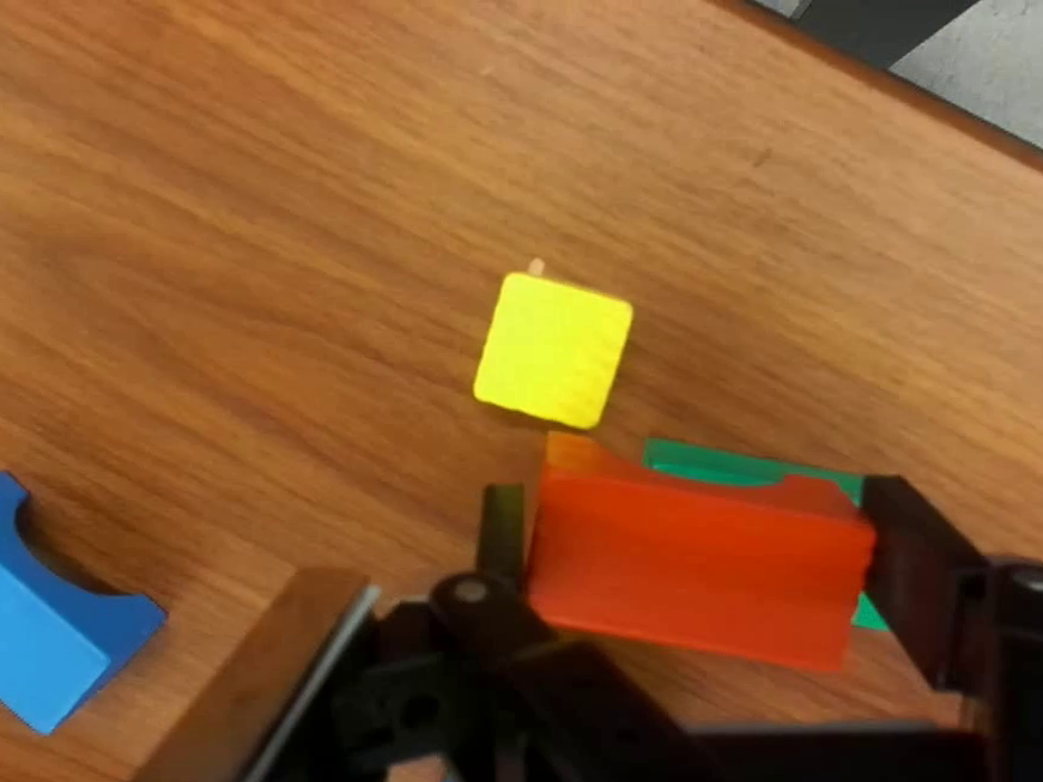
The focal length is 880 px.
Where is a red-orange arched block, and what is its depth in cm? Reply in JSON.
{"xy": [673, 561], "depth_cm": 15.9}
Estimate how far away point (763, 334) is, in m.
0.220
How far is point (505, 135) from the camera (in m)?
0.216
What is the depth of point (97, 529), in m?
0.239
